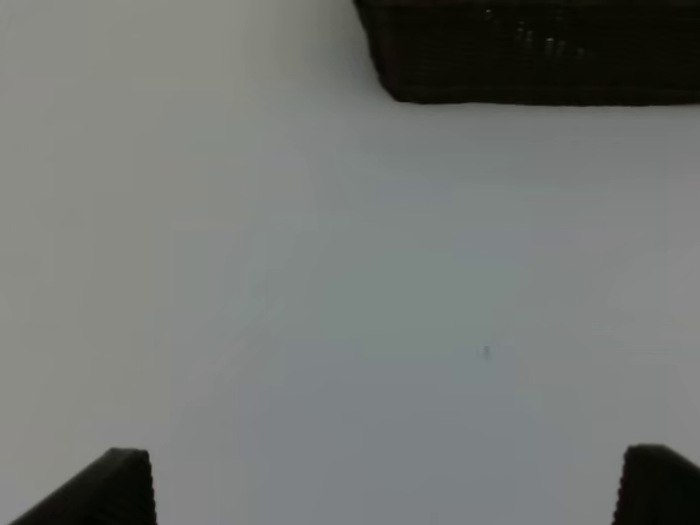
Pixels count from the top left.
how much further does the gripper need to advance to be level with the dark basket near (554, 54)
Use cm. ~36.7 centimeters
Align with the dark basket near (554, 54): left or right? right
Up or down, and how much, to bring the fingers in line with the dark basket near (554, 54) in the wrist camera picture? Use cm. up 3.4 centimeters
